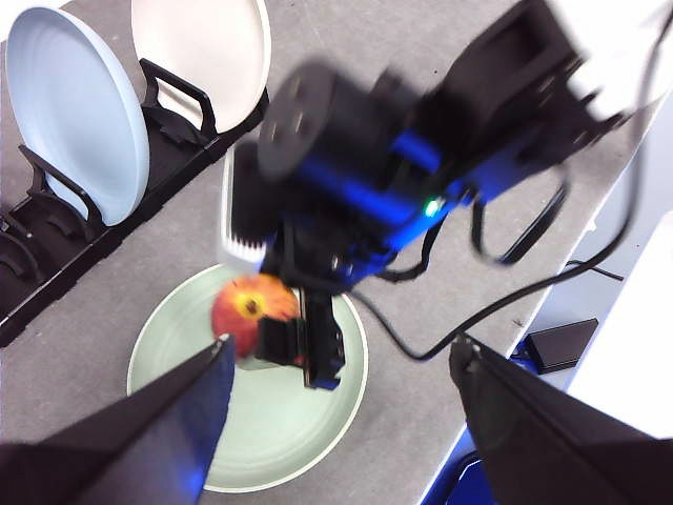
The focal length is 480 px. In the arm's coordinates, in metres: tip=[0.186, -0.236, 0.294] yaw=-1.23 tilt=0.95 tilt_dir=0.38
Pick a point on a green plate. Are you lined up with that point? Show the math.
Green plate: pixel (284, 426)
Going straight down, the gripper lands at: (363, 496)
Error right in the image ≈ -0.064 m
Error up in the image ≈ 0.050 m
Image right, in the arm's axes = (cos(yaw), sin(yaw)) = (cos(-1.23), sin(-1.23)) = (0.334, -0.942)
Image up, in the arm's axes = (-sin(yaw), cos(yaw)) = (0.942, 0.334)
Move = error right · image right + error up · image up = -0.064 · (0.334, -0.942) + 0.050 · (0.942, 0.334) = (0.026, 0.077) m
Goal = tip + move = (0.186, -0.236) + (0.026, 0.077) = (0.212, -0.159) m
Length of the move = √(0.026² + 0.077²) = 0.081 m
Lined up (within 0.02 m)? 0.081 ≥ 0.02, so no
